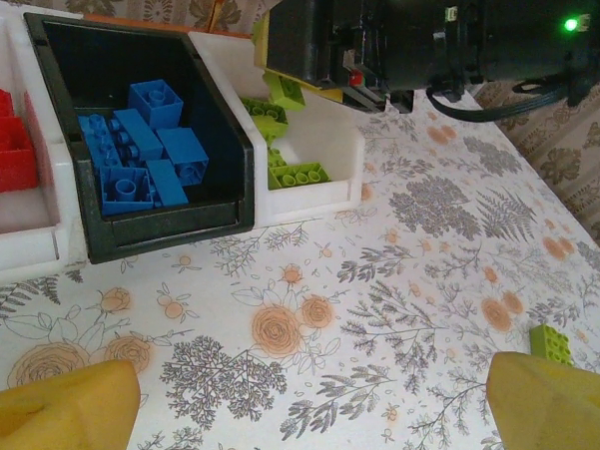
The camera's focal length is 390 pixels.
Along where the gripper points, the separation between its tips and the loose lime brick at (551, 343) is 240 mm.
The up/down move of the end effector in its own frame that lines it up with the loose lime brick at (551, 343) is 204 mm down.
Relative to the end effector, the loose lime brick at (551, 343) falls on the right.
